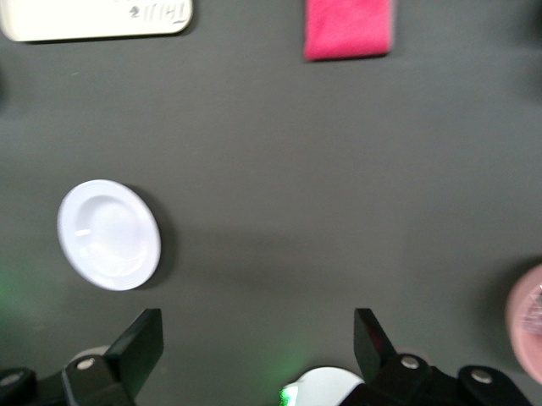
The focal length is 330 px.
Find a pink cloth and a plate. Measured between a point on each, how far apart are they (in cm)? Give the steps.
Pink cloth: pixel (345, 29), depth ~ 45.3 cm
Plate: pixel (107, 228), depth ~ 64.6 cm
Offset in the image plane ~ 51.9 cm
Depth offset = 64.6 - 45.3 = 19.3 cm
Straight-line distance = sqrt(offset in the image plane**2 + depth offset**2) = sqrt(51.9**2 + 19.3**2) = 55.4 cm
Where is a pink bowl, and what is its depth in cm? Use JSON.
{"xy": [528, 289], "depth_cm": 45.6}
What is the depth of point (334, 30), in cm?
45.6
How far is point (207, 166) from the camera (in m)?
0.575
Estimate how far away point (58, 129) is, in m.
0.635
